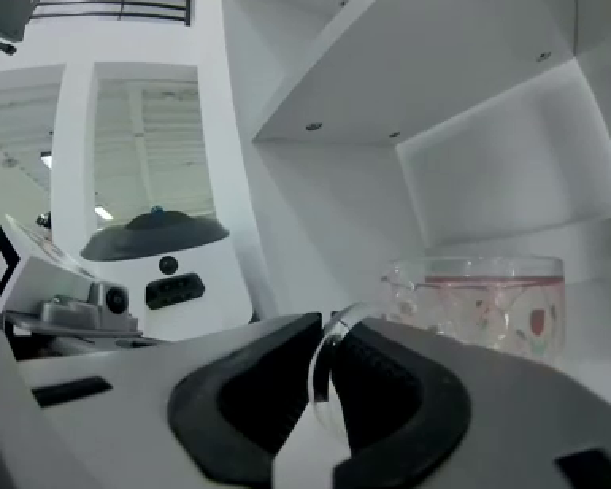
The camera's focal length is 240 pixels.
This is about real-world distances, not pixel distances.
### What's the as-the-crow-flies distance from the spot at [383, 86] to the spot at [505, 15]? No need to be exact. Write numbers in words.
Ten centimetres

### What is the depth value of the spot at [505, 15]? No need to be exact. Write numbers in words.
Seven centimetres

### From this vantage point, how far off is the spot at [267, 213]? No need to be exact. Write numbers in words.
Twenty-one centimetres

